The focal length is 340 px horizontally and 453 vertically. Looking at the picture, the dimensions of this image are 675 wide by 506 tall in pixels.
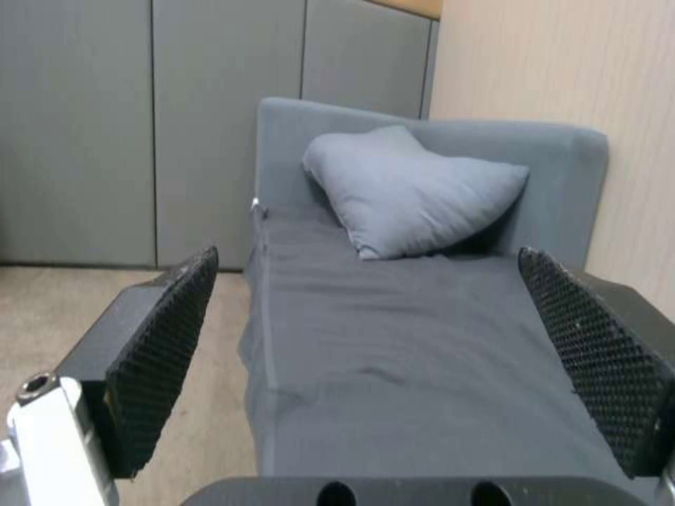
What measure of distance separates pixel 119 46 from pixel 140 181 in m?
0.370

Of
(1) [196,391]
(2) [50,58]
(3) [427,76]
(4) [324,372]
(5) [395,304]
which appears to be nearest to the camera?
(4) [324,372]

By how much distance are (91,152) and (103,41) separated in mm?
304

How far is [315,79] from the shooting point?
1.451 metres

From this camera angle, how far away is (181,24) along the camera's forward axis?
1.272 metres

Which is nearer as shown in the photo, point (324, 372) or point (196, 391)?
point (324, 372)

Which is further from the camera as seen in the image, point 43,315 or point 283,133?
point 283,133

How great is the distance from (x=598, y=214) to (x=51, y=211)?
179.9 centimetres

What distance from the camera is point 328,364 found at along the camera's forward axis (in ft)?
1.320

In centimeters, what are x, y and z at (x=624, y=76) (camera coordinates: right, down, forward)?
(65.2, -30.1, 77.9)

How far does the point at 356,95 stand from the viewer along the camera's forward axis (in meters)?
1.511

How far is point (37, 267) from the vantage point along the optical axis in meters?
1.275

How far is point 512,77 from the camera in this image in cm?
111.1

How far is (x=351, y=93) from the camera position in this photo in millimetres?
1502

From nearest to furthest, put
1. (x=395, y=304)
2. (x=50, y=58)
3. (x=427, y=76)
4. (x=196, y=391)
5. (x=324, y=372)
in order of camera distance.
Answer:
1. (x=324, y=372)
2. (x=395, y=304)
3. (x=196, y=391)
4. (x=50, y=58)
5. (x=427, y=76)

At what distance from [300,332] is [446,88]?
4.203 feet

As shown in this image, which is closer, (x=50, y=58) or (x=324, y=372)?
(x=324, y=372)

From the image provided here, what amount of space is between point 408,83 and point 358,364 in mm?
1362

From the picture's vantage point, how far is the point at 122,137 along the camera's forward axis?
1.308 metres

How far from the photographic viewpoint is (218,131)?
1.391 metres

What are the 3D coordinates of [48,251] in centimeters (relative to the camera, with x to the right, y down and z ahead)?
(-113.5, -0.2, 133.5)

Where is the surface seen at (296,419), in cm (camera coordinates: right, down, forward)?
(-4.0, 11.7, 32.1)

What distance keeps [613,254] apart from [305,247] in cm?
72.6
